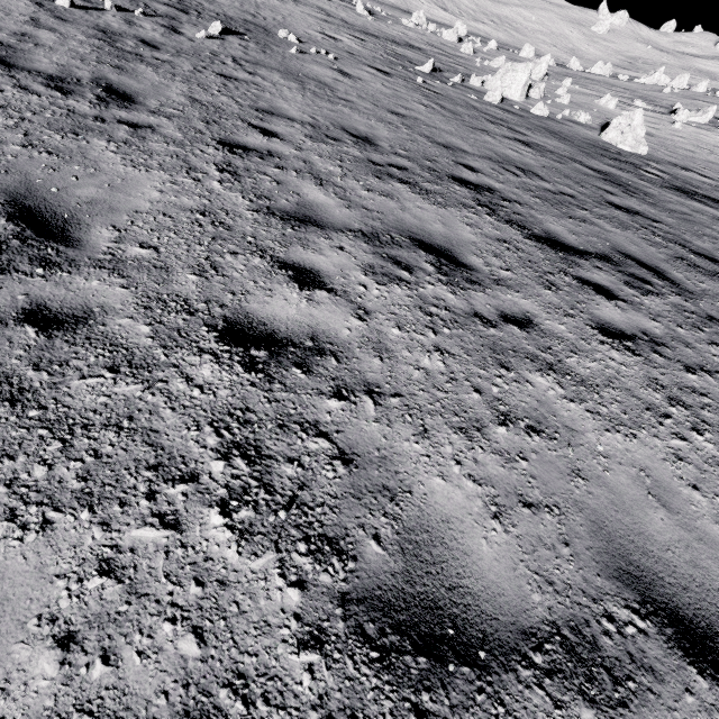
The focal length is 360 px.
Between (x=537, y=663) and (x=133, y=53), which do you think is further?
(x=133, y=53)

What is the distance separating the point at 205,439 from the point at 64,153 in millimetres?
4241

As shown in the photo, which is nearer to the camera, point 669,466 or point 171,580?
point 171,580

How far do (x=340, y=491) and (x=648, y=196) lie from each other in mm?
12026

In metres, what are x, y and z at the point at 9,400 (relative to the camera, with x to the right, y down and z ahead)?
(-2.03, 0.24, 2.08)

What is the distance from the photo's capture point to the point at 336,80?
10391 mm

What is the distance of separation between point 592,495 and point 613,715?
1.20m

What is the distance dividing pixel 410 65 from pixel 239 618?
20.8m

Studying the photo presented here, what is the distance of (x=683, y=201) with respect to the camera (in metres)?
10.1

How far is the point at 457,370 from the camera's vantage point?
3150mm

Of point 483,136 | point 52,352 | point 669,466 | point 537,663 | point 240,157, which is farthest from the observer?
point 483,136

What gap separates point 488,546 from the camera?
2145 millimetres

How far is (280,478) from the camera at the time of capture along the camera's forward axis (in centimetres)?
214

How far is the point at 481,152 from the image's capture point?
8.67 metres

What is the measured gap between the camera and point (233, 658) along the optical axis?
155cm

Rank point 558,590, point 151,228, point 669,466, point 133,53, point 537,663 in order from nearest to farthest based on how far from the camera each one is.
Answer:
1. point 537,663
2. point 558,590
3. point 669,466
4. point 151,228
5. point 133,53

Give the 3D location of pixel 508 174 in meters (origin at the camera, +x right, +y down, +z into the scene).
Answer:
(3.26, -4.05, 7.88)

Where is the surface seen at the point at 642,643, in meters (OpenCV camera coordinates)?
(1.55, 1.56, 1.98)

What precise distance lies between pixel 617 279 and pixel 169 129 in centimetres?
698

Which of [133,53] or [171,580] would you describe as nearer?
[171,580]

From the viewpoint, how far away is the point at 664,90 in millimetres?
28797

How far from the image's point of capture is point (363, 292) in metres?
3.61

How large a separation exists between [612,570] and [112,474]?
2.99m
